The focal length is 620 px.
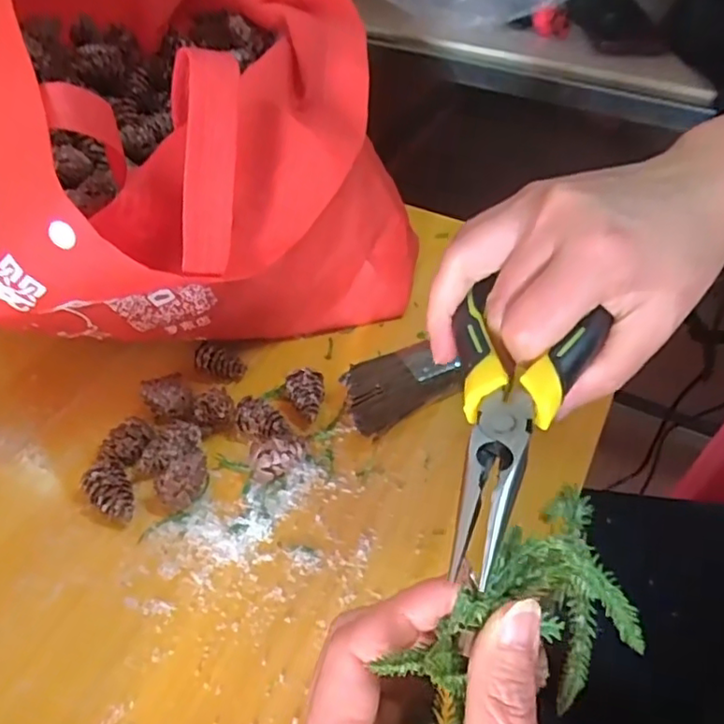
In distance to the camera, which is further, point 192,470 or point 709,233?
point 192,470

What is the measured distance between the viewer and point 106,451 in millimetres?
343

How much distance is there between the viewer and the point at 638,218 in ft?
0.715

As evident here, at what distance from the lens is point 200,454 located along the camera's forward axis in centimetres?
34.9

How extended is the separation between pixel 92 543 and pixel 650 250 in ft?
0.967

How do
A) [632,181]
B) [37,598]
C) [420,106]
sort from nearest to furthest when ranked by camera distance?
[632,181], [37,598], [420,106]

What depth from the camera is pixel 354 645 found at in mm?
170

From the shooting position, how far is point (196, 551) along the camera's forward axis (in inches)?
12.61

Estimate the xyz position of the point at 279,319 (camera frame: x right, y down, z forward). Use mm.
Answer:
(-54, -28, 402)

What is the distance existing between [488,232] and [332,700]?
0.557ft

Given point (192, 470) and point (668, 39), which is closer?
point (192, 470)

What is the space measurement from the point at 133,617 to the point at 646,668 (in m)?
0.276

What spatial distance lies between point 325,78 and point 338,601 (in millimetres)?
314

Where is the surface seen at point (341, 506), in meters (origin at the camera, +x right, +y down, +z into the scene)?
(-0.011, 0.079, 0.340)

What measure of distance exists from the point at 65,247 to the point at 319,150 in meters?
0.148

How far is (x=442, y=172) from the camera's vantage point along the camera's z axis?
0.938 m

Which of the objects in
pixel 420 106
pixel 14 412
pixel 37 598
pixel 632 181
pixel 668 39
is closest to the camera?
pixel 632 181

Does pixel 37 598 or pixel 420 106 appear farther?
pixel 420 106

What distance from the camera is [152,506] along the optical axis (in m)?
0.338

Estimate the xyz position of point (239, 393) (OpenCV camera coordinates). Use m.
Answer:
(-0.078, 0.020, 0.400)

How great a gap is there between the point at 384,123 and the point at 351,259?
1.772 ft

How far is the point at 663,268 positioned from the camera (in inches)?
8.76

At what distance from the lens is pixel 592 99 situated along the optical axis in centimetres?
62.2
